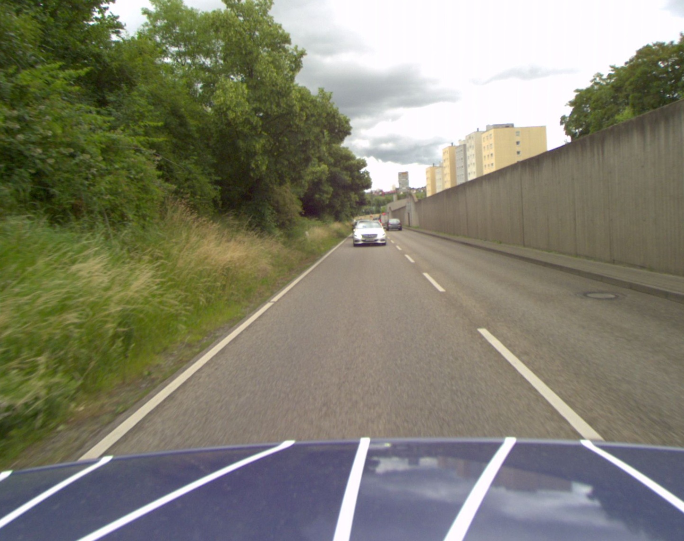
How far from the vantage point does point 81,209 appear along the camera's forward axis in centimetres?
773

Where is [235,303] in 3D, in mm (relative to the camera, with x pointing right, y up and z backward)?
(-2058, -612, -8642)

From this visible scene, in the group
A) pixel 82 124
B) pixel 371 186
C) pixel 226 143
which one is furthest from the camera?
pixel 371 186

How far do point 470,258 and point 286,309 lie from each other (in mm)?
9747

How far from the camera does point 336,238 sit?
108 ft

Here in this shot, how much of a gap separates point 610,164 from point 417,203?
4298 cm

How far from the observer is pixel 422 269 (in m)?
13.5

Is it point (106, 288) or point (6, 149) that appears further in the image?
point (6, 149)

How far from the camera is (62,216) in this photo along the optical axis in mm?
7547

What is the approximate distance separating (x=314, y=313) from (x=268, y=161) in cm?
920

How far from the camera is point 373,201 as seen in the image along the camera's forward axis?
7661 centimetres

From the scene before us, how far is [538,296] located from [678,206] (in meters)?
3.06

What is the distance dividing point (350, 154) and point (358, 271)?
23.3 metres

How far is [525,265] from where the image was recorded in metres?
13.3

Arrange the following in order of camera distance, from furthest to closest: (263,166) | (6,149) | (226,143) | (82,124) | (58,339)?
1. (226,143)
2. (263,166)
3. (82,124)
4. (6,149)
5. (58,339)

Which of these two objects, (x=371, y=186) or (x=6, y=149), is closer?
(x=6, y=149)

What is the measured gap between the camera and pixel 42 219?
7571 mm

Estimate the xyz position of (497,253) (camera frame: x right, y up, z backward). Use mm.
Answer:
(6118, 674, -16478)

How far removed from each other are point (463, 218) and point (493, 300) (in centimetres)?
1853

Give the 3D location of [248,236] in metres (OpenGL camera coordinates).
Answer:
(-3.06, 1.17, -14.44)

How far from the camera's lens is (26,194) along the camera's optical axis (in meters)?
7.14

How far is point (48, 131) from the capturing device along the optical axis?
24.5 feet

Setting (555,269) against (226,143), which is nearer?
(555,269)
